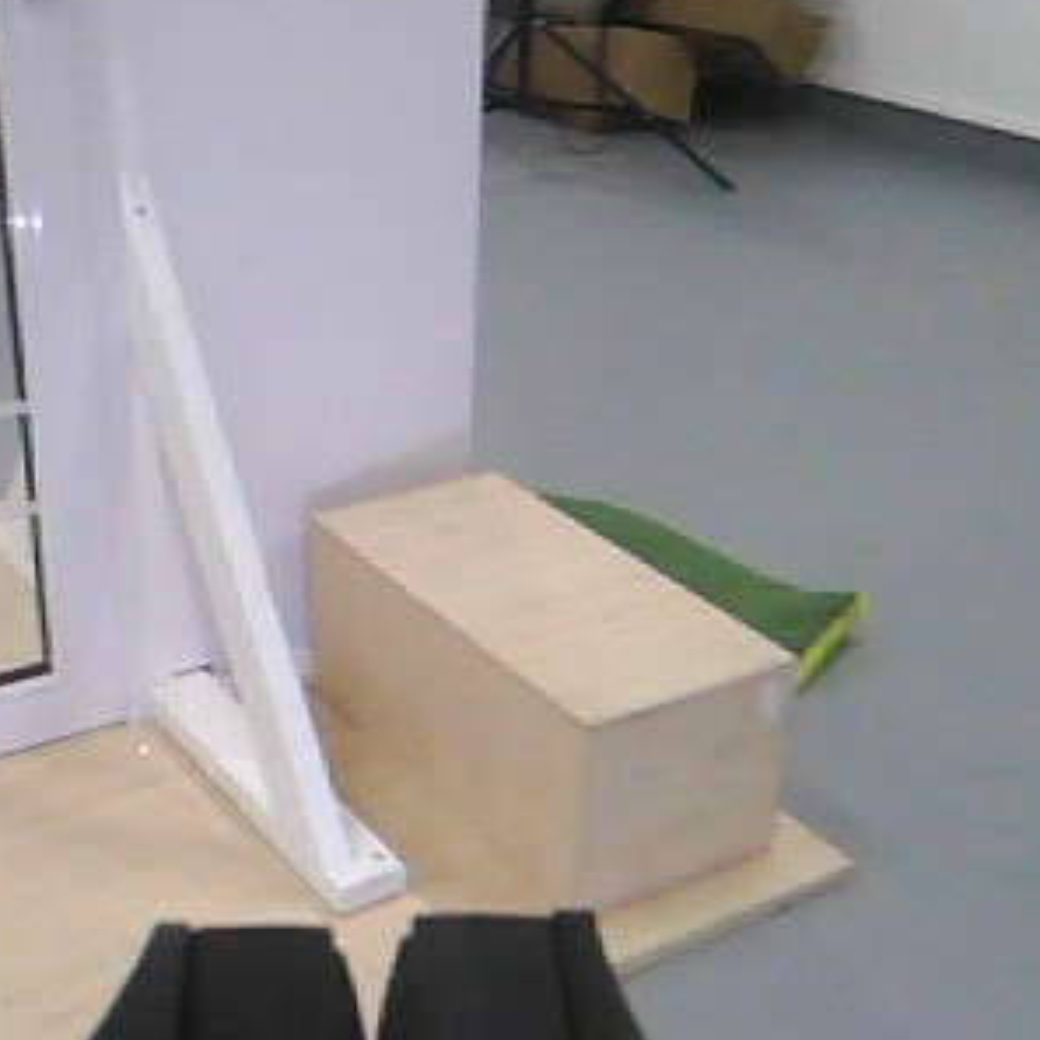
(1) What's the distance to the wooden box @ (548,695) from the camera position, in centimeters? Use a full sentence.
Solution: The estimated depth of the wooden box @ (548,695) from the camera is 149.5 cm.
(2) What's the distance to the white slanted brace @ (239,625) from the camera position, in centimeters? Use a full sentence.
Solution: The estimated depth of the white slanted brace @ (239,625) from the camera is 158.2 cm.
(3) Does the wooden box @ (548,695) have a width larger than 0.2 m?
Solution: Yes.
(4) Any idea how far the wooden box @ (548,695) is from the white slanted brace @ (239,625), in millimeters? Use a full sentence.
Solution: The 3D distance between the wooden box @ (548,695) and the white slanted brace @ (239,625) comes to 292 mm.
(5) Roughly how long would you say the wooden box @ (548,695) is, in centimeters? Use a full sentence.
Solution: Tip to tip, the wooden box @ (548,695) measures about 53.7 cm.
